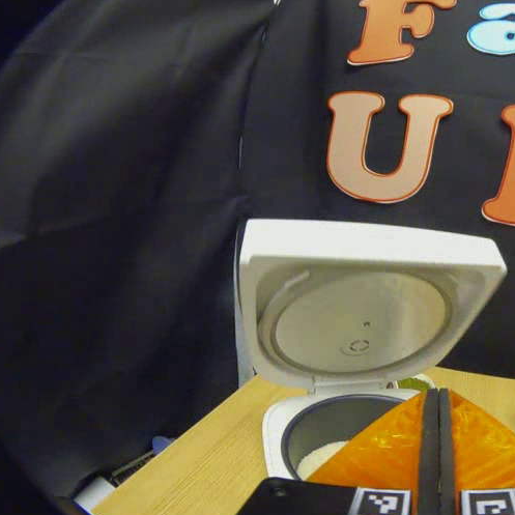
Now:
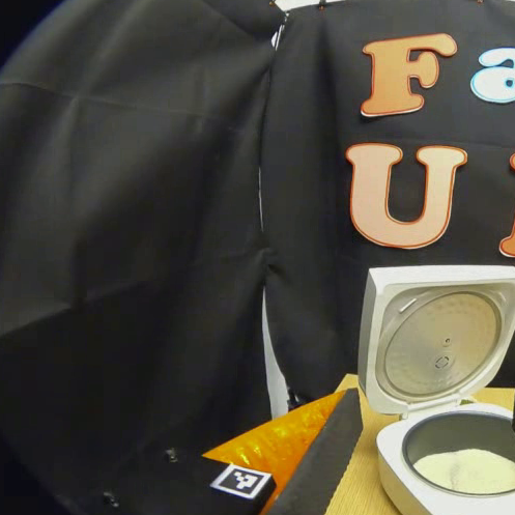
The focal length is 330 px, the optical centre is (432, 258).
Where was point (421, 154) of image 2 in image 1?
[404, 103]
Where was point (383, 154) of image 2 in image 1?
[365, 103]
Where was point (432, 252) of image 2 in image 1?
[408, 209]
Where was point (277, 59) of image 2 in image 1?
[275, 15]
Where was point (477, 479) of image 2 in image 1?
hidden
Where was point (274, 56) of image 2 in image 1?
[272, 12]
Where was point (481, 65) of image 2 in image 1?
[481, 18]
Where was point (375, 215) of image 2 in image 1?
[351, 165]
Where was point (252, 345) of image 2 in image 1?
[219, 295]
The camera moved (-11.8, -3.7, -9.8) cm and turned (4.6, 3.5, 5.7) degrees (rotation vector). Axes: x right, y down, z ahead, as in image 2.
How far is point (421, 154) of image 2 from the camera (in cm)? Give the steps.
In image 1: (404, 103)
Lens distortion: too large to triangulate
Estimated depth ≈ 83.1 cm
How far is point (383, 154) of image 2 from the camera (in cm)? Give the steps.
In image 1: (365, 103)
Lens distortion: too large to triangulate
Estimated depth ≈ 84.3 cm
